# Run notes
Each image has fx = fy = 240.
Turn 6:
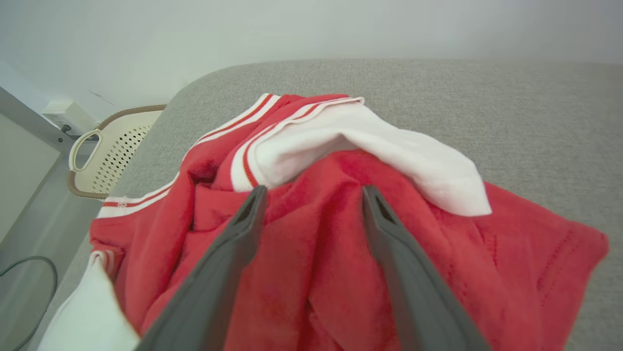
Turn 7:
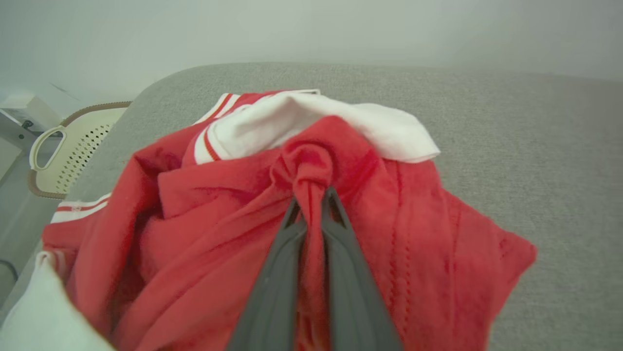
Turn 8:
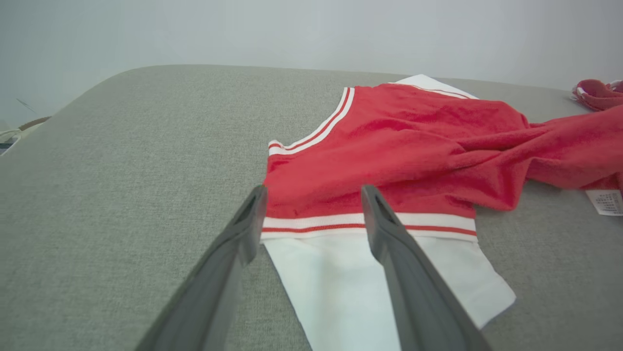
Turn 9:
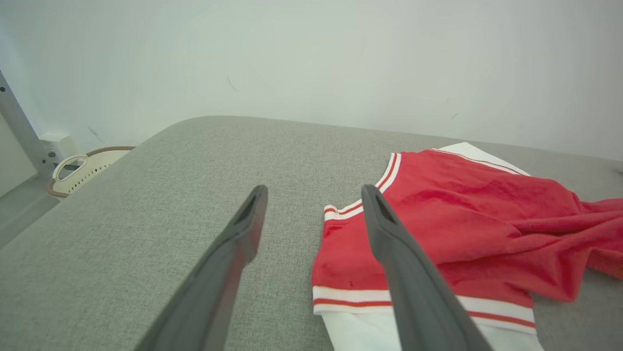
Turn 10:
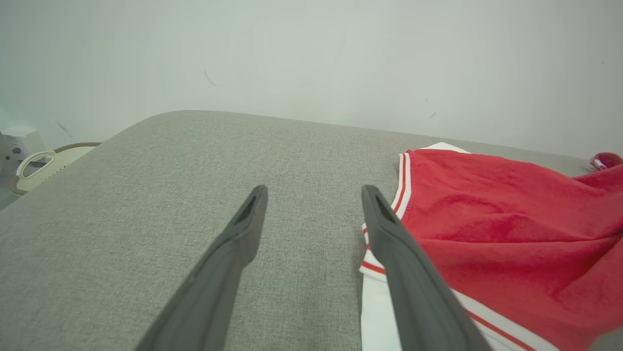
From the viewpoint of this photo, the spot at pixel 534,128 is 61.3 cm away.
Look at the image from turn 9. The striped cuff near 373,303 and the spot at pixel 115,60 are 77.3 cm apart.
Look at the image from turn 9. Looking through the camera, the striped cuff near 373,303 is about 16.1 cm away.
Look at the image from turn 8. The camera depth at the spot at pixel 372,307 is 14.1 cm.
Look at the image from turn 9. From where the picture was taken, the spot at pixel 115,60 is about 58.1 cm away.
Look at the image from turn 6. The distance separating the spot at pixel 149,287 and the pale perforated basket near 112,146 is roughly 60.8 cm.
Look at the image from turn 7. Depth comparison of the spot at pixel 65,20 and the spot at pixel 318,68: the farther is the spot at pixel 65,20.
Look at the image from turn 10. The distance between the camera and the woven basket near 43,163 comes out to 59.6 cm.
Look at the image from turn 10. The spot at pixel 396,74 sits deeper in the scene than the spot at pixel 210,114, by 12.6 cm.
